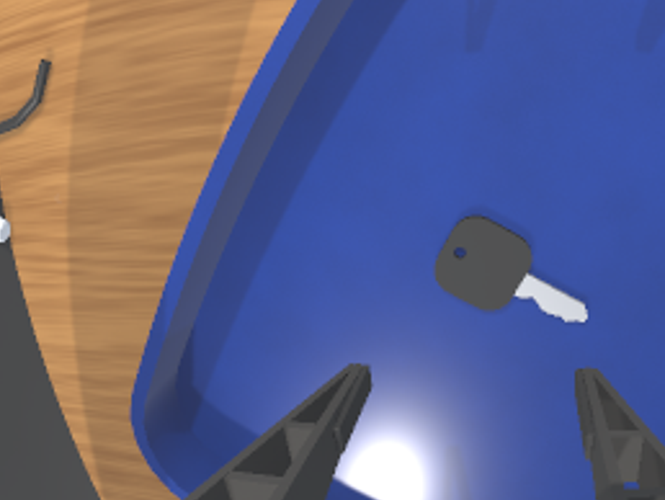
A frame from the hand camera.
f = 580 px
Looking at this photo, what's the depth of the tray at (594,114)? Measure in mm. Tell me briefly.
The tray at (594,114) sits 158 millimetres from the camera.
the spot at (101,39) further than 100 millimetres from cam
yes
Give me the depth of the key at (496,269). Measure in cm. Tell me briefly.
Along the camera's viewing axis, the key at (496,269) is 17.9 centimetres out.
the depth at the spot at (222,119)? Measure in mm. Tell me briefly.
From the viewpoint of this photo, the spot at (222,119) is 196 millimetres away.
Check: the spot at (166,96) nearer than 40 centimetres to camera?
yes
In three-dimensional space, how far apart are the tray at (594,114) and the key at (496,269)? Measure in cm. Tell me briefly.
Measured in 3D, the distance from the tray at (594,114) to the key at (496,269) is 5.8 centimetres.
